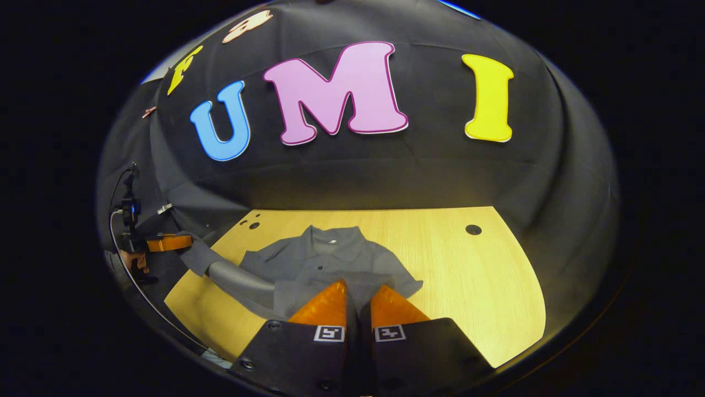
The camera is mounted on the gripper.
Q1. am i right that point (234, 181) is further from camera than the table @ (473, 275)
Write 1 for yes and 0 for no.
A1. 1

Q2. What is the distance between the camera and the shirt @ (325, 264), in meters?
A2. 0.437 m

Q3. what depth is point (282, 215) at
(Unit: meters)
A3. 0.705 m

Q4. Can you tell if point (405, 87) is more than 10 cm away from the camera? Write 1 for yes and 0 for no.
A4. 1

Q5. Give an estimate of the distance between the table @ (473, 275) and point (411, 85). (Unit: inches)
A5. 20.6 in

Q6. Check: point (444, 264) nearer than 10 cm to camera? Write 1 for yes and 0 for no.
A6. 0

